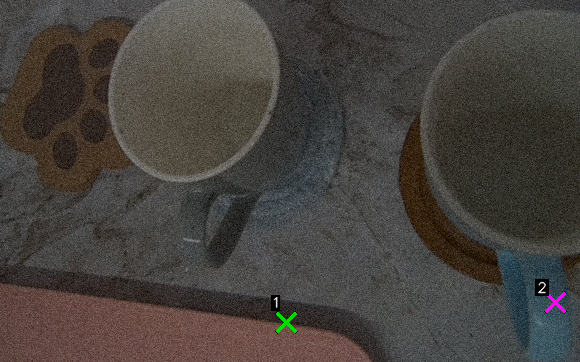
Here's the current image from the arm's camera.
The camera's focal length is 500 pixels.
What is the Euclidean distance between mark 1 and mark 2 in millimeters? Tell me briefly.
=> 160 mm or so.
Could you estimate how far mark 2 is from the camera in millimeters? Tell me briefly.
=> About 171 mm.
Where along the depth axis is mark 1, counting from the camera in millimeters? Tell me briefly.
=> 296 mm from the camera.
